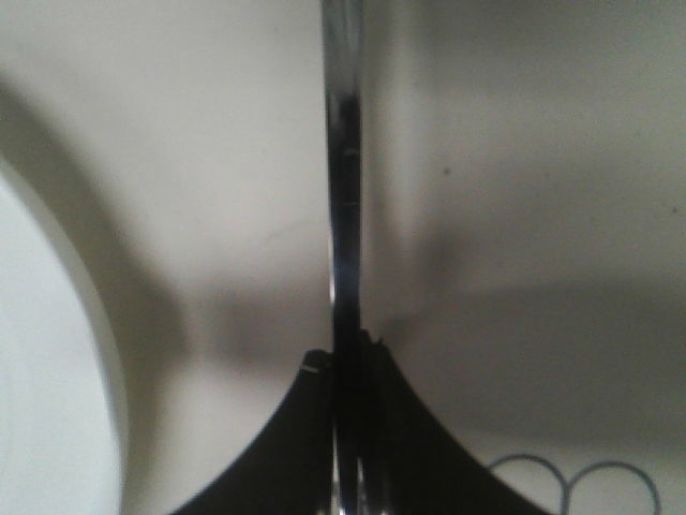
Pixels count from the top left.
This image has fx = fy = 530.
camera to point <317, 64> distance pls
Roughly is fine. 5 in.
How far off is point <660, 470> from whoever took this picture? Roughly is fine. 5 in.
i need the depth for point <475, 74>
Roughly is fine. 5 in.
